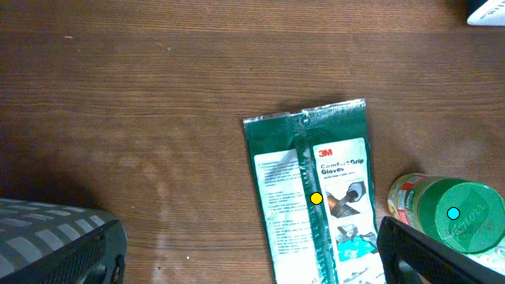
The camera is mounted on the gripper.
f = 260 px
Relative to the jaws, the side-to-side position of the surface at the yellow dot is 7.2 centimeters to the right.
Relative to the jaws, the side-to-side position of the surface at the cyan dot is 18.0 centimeters to the right.
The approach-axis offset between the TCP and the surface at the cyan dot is 10.6 centimeters.
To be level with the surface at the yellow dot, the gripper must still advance 16.5 centimeters.
